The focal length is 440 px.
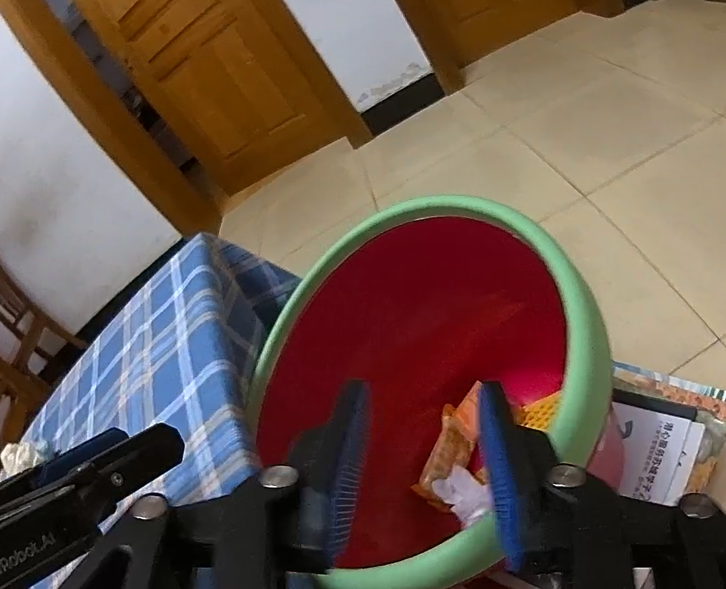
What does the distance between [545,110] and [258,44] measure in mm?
1213

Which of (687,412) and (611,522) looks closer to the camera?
(611,522)

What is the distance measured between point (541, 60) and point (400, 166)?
74.9 centimetres

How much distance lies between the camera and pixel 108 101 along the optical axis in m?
1.595

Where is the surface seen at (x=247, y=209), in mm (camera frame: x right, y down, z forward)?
(-558, -398, 2035)

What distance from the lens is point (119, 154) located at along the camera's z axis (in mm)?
1631

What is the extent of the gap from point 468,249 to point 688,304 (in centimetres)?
60.2

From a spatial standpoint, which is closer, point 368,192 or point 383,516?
point 383,516

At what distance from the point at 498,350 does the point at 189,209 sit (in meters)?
1.866

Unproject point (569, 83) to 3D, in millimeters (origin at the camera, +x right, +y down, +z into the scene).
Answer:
(689, -729, 1272)

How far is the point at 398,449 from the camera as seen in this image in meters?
0.416

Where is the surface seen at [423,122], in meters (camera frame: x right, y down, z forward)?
(0.222, -0.670, 1.626)

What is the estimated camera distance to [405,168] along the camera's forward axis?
1.464 meters

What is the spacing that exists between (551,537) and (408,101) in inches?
71.77

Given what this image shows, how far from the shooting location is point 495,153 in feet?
4.052

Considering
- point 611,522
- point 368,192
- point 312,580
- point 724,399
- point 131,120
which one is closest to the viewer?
point 611,522

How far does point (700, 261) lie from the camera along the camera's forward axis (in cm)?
65.4

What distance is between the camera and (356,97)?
165.6cm

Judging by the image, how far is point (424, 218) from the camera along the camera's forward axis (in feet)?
0.944

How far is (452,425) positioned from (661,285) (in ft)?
1.786

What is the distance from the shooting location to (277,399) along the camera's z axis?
1.054 ft

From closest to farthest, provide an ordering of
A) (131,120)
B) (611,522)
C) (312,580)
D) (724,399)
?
(611,522) < (312,580) < (724,399) < (131,120)

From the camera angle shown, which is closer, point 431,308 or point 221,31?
point 431,308
